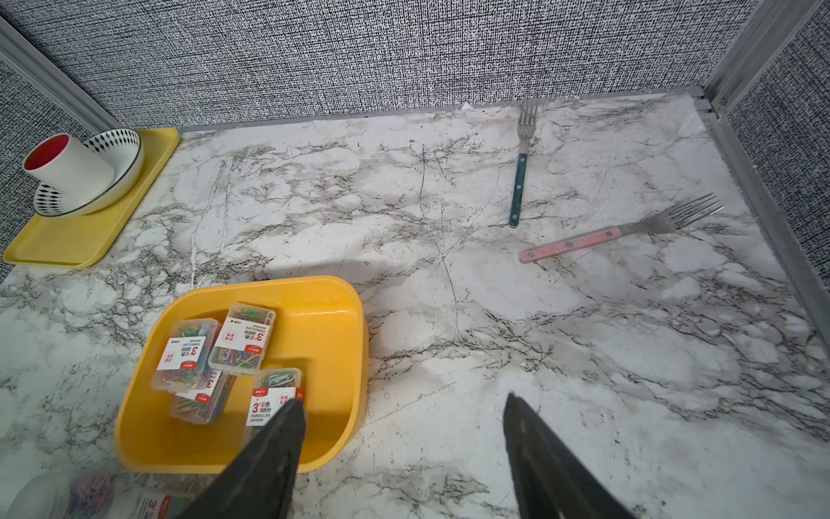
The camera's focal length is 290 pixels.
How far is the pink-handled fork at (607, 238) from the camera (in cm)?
34.7
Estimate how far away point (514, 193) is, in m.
0.40
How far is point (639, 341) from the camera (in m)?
0.30
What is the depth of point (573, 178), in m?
0.41
